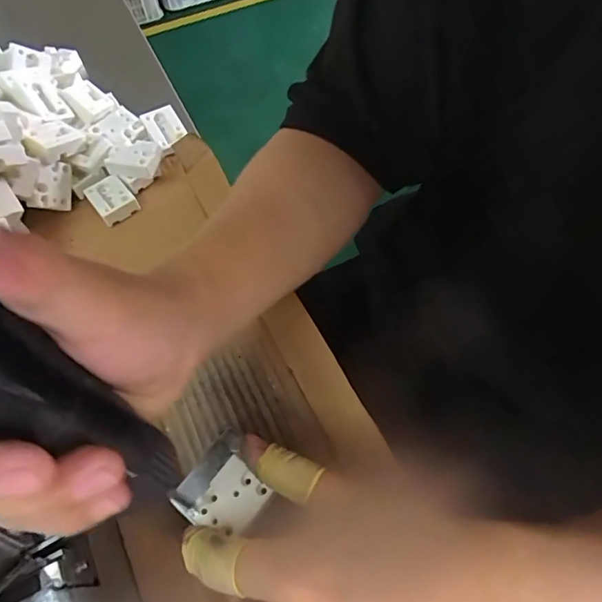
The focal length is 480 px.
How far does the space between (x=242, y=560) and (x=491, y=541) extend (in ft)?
0.333

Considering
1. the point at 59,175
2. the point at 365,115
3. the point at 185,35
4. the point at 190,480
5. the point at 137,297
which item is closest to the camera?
the point at 137,297

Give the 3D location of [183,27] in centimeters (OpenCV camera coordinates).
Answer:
(-45.2, -105.8, 184.5)

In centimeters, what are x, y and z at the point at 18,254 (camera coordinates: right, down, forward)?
(-6.5, -1.1, 11.0)

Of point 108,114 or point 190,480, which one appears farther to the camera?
point 108,114

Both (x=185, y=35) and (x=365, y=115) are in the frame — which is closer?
(x=365, y=115)

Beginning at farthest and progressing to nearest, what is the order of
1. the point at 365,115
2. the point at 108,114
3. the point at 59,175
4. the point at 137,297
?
1. the point at 108,114
2. the point at 59,175
3. the point at 365,115
4. the point at 137,297

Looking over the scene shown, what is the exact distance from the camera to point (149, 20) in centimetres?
193.4

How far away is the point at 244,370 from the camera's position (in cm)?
30.1

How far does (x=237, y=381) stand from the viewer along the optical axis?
0.979 feet

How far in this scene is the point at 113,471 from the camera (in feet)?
0.449

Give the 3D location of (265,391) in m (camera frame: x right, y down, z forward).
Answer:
(-0.022, 0.056, 0.297)

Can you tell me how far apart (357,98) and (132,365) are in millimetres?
224

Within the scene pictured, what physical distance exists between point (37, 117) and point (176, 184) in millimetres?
111

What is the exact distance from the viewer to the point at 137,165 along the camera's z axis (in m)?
0.363

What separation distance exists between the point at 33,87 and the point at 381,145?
0.274 m

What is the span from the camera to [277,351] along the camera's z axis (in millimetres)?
307

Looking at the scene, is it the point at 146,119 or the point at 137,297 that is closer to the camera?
the point at 137,297

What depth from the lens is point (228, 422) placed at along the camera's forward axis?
287 millimetres

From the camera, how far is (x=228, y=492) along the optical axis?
0.770 feet

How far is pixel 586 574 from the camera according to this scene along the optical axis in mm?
193

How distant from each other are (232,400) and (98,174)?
213 millimetres
